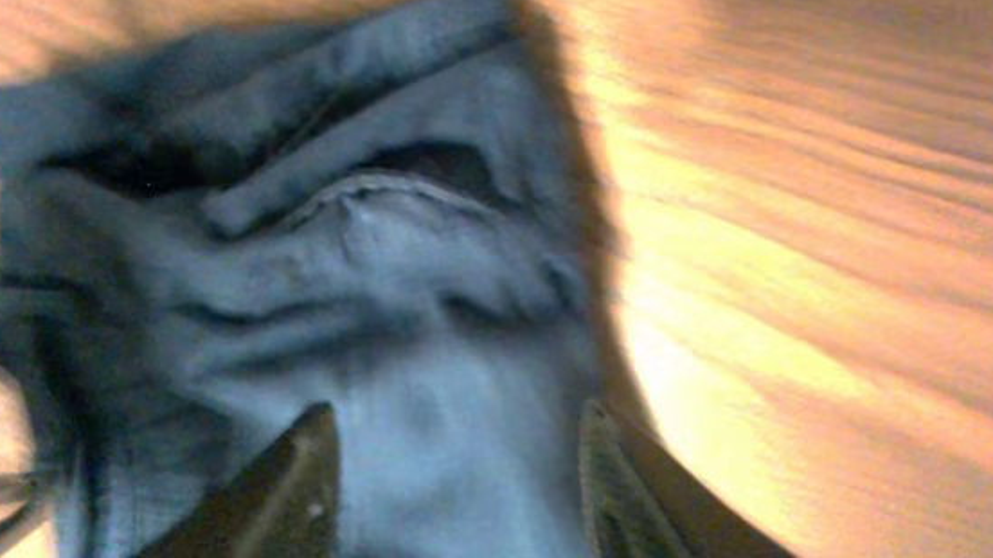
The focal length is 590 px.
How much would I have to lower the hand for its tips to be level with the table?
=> 4.6 inches
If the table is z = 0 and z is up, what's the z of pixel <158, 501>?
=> 0.8 inches
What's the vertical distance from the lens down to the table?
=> 8.0 inches
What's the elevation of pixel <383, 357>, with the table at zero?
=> 0.6 inches
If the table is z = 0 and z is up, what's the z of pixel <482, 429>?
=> 0.8 inches
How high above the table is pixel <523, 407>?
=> 0.7 inches
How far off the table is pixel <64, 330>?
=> 0.7 inches
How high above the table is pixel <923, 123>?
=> 0.0 inches
